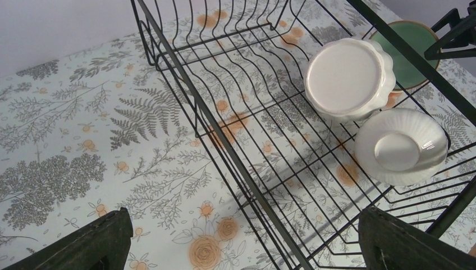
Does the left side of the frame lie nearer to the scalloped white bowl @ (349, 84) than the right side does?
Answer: No.
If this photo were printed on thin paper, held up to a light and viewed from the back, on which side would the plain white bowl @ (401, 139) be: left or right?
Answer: Left.
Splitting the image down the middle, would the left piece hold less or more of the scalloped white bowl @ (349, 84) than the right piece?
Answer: Less.
